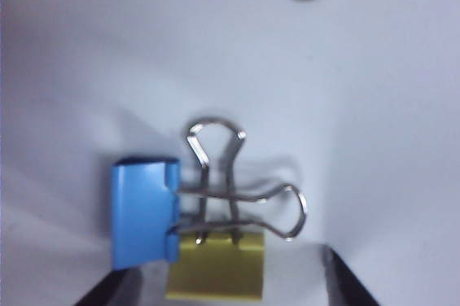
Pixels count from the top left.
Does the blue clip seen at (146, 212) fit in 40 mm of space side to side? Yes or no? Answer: yes
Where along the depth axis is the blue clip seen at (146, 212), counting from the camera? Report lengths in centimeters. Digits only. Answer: 9.2
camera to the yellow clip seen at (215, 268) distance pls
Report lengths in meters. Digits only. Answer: 0.097
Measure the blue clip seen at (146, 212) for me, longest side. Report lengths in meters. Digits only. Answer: 0.026
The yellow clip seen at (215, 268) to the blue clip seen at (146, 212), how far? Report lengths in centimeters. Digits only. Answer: 2.3
